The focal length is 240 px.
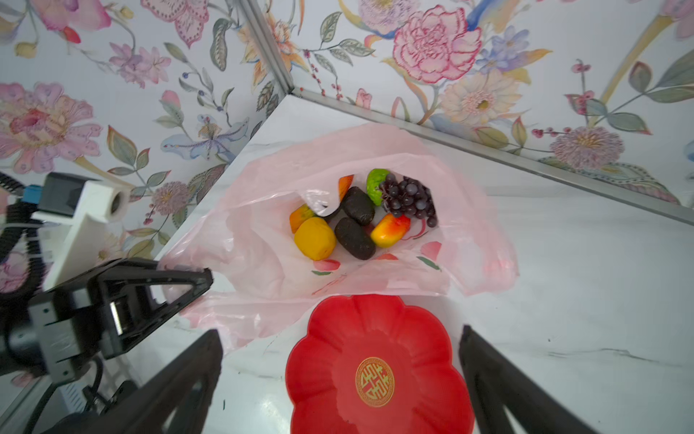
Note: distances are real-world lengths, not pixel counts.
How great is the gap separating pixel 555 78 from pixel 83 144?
828 millimetres

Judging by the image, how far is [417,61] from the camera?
0.47 meters

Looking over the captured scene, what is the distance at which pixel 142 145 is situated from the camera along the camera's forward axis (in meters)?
0.53

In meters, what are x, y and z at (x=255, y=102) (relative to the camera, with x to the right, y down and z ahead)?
(-0.241, -0.284, 0.703)

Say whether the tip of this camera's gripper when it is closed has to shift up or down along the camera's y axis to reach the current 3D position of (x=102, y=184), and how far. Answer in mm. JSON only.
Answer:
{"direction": "up", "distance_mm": 69}

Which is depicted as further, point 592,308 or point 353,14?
point 353,14

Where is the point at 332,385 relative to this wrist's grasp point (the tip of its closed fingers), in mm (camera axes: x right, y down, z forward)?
(-11, 210, 288)

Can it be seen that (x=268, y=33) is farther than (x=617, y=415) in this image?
Yes

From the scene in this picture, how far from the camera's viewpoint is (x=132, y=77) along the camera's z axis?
477 mm

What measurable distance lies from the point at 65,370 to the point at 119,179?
0.47 m

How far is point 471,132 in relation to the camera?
1.705 feet

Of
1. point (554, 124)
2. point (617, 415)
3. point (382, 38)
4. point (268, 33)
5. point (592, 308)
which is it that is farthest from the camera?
point (268, 33)

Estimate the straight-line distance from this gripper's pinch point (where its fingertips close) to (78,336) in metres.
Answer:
0.22

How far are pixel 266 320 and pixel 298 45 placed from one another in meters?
0.62

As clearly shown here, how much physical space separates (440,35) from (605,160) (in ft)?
1.13

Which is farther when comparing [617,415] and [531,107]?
[531,107]

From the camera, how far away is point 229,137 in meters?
0.68

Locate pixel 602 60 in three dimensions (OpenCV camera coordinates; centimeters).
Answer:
(35.7, -18.5, 32.7)

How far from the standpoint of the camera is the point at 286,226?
47.9 cm

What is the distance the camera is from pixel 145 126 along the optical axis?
52.4cm

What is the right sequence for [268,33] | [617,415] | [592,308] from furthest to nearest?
[268,33] > [592,308] > [617,415]

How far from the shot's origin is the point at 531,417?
6.2 centimetres

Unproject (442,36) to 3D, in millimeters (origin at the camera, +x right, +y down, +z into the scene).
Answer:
(178, -273, 414)

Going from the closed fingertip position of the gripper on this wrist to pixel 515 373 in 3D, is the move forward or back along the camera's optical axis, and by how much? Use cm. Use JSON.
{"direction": "back", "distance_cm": 2.6}

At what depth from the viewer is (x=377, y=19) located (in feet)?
1.49

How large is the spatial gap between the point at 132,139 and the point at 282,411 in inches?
22.66

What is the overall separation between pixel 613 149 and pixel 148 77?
33.88 inches
